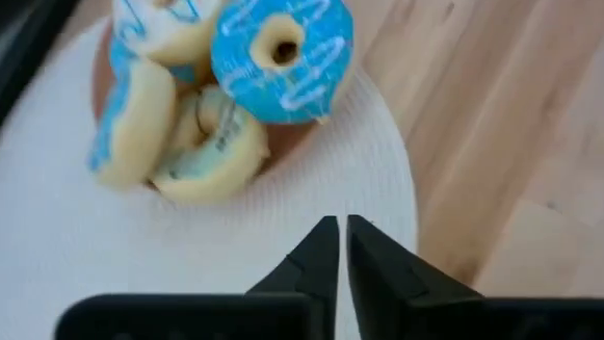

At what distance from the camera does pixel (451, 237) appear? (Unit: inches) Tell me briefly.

I'd say 8.0 inches.

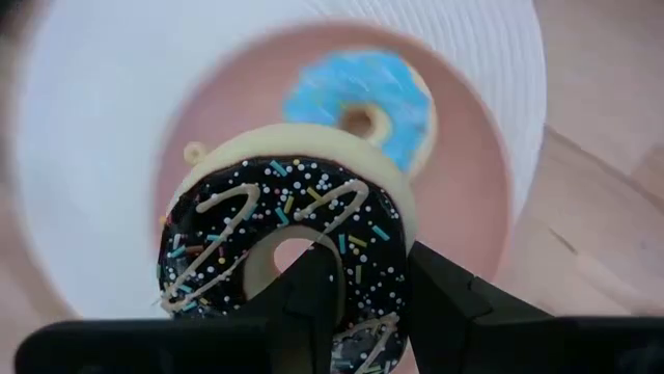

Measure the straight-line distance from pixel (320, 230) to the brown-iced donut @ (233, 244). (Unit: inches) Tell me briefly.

Around 0.9 inches, point to point.

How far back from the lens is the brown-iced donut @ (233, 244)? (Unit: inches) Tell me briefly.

Roughly 3.5 inches.

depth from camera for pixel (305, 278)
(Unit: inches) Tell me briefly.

Depth: 2.9 inches.

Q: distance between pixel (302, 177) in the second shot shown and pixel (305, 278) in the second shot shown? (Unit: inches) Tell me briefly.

The distance is about 1.0 inches.

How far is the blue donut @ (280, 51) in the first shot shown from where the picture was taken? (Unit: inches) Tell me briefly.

Maybe 7.6 inches.

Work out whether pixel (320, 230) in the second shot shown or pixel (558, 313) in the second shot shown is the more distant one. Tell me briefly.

Looks like pixel (558, 313) in the second shot shown.

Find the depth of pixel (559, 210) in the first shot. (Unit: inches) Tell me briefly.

Pixel (559, 210) in the first shot sits about 7.6 inches away.

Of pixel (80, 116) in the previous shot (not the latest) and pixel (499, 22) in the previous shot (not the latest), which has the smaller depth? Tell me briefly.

Pixel (499, 22) in the previous shot (not the latest).

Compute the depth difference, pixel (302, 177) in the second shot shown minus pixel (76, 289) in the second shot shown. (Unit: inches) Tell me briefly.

-5.7 inches.

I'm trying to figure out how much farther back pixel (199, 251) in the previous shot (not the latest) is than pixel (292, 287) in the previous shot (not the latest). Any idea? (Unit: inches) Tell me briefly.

Close to 7.1 inches.

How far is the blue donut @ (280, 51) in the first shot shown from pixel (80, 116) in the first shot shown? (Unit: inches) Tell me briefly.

About 7.9 inches, straight-line.

